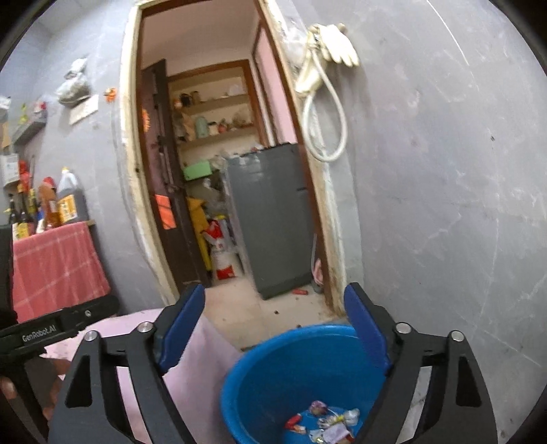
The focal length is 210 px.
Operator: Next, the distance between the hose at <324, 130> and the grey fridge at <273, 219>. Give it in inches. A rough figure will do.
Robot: 22 inches.
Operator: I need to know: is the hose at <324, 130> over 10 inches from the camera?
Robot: Yep.
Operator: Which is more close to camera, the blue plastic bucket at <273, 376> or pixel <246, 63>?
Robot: The blue plastic bucket at <273, 376>.
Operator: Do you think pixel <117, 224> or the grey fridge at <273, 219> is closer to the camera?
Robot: Pixel <117, 224>.
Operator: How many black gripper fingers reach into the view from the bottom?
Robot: Two
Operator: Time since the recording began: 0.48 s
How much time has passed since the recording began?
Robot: 0.48 s
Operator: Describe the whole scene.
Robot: A two-fingered black gripper is held over a round blue tub with some small items in the bottom. Behind it, an open doorway in a grey wall leads to a room with a tall grey appliance and wooden shelves. Bottles stand on a surface with a red cover at the left, and a white hose hangs beside the doorway.
